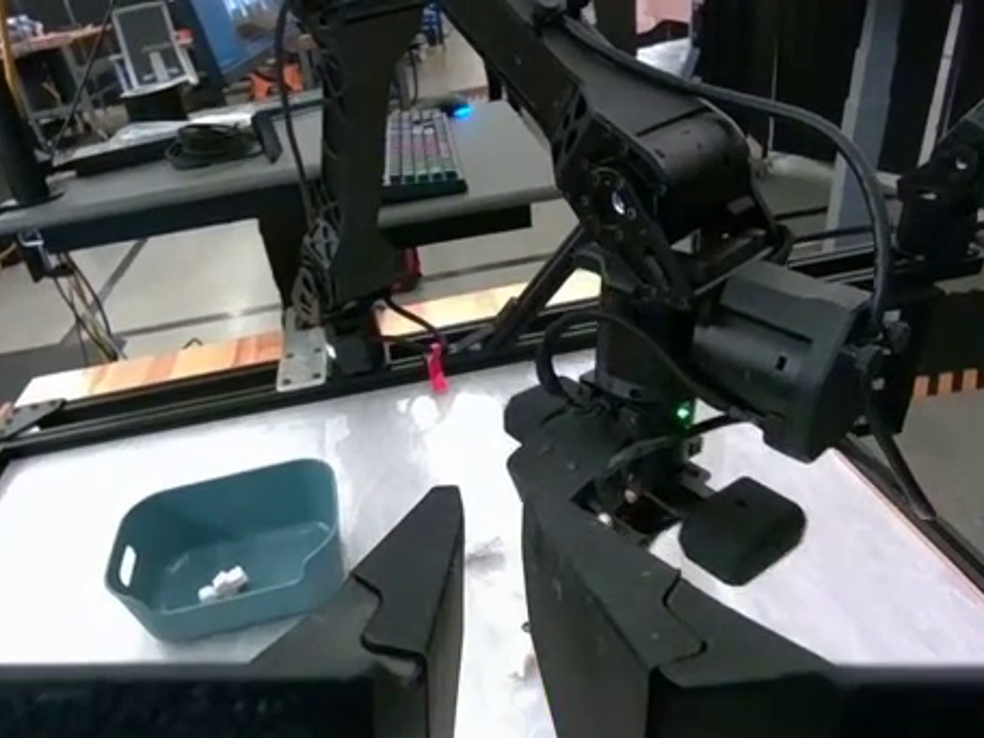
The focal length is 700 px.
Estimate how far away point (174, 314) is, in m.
3.040
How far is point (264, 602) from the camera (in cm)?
45.1
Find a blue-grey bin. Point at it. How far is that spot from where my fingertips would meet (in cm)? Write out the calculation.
Where the fingertips would meet: at (495, 518), depth ~ 11.0 cm
Blue-grey bin: at (254, 520), depth ~ 53.0 cm
Ahead = object depth - fingertip depth = 53.0 - 11.0 = 42.0 cm
Right of the fingertips ~ -14.3 cm
Down from the fingertips ~ 7.5 cm
Total distance = sqrt(ahead**2 + right**2 + down**2) = sqrt(42.0**2 + (-14.3)**2 + 7.5**2) = 45.0 cm
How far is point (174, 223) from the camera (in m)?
0.943
